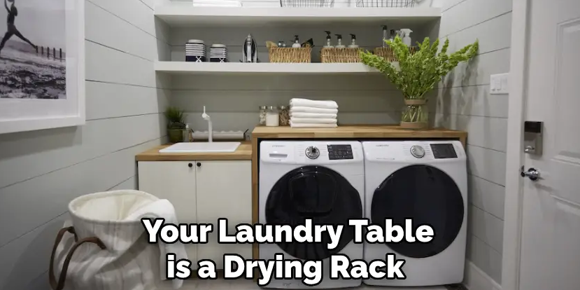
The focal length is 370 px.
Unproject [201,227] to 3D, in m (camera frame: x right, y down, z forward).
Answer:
(-0.55, 0.51, 2.28)

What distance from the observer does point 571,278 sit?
1.50 metres

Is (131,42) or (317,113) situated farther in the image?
(317,113)

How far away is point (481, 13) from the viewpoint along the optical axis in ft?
6.67

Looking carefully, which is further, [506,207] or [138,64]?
[138,64]

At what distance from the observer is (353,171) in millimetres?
2115

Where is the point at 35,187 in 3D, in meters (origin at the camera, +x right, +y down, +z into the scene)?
(-0.94, 0.16, 1.35)

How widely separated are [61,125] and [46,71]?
0.70ft

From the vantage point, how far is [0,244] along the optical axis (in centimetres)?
119

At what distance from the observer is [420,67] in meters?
2.26

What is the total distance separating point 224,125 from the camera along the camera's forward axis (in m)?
2.91

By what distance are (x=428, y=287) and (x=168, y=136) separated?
2.08 m

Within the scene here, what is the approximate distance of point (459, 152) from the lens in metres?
2.16

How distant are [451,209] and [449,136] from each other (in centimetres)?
43

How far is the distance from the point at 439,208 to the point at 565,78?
93 centimetres

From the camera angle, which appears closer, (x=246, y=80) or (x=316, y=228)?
(x=316, y=228)

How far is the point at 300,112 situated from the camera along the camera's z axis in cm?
250

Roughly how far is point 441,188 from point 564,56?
2.98ft

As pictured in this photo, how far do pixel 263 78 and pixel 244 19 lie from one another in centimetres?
46

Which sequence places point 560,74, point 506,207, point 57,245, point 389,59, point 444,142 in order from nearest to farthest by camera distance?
point 57,245
point 560,74
point 506,207
point 444,142
point 389,59

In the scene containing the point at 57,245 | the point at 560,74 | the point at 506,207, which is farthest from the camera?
the point at 506,207

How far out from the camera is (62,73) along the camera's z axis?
146 centimetres

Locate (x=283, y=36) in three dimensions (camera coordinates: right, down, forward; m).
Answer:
(-0.05, -0.85, 2.88)
